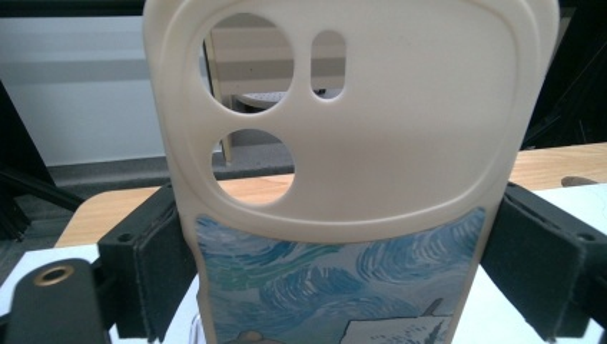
Checking: how far is pixel (x=560, y=311) from pixel (x=132, y=234)?
A: 0.17 m
B: 0.09 m
B

Of pixel (x=455, y=287) and pixel (x=52, y=72), is the latter farther from the camera?
A: Yes
B: No
A

Compute the depth of pixel (x=132, y=234) in camera coordinates.
A: 0.03 m
B: 0.06 m
B

Could you check if pixel (x=498, y=103) is closer to the camera than 0.1 m?
A: Yes
B: No
A

Pixel (x=249, y=258) is how far from the camera?
A: 0.07 m
B: 0.04 m
C: 0.02 m
A

Range to pixel (x=560, y=311)?
A: 0.04 m
B: 0.06 m
B

Tell me if pixel (x=352, y=222) is nearer to the camera than 0.13 m.
A: No
B: Yes
B

